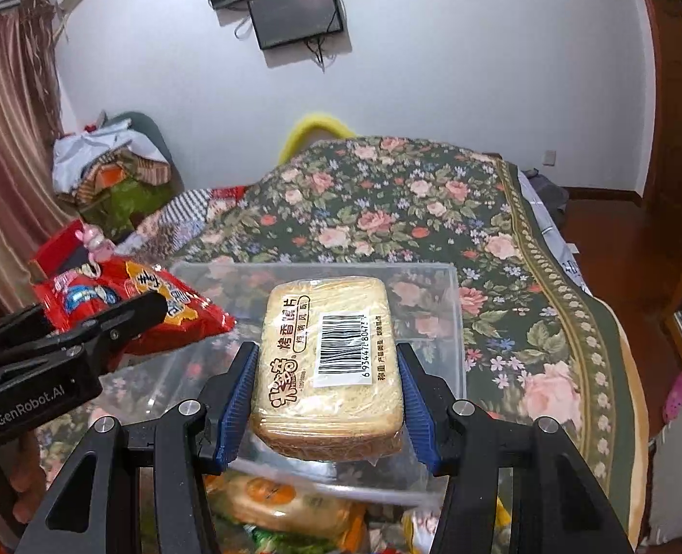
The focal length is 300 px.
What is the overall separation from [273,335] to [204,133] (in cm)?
166.4

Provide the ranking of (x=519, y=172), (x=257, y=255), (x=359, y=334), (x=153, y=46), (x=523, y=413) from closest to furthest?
(x=359, y=334) < (x=523, y=413) < (x=257, y=255) < (x=519, y=172) < (x=153, y=46)

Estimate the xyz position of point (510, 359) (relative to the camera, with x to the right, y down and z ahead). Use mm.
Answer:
(138, 66, 209)

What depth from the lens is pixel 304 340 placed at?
0.368 feet

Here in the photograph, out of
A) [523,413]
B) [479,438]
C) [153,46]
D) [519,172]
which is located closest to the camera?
[479,438]

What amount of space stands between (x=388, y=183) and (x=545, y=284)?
0.358 m

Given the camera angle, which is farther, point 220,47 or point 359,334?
point 220,47

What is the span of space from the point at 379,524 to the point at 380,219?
0.427m

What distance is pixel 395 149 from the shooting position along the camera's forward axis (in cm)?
62.5

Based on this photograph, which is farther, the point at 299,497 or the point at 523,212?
the point at 523,212

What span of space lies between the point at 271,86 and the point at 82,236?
42.54 inches

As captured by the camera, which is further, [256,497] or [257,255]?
[257,255]

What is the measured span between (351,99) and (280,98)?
0.347m

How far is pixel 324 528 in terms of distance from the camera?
0.394ft

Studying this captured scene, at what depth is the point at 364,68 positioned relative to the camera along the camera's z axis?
113.6cm

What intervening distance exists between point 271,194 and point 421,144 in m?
0.367

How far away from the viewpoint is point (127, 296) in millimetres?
141

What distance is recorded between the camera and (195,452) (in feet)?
0.194

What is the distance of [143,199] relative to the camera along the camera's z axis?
1335 mm

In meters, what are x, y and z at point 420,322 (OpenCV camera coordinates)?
(0.062, 0.035, 0.225)

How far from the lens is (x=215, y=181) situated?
1.587 meters

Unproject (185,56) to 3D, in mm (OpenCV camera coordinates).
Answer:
(-783, -1150, 1079)

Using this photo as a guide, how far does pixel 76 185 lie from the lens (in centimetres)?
104.1
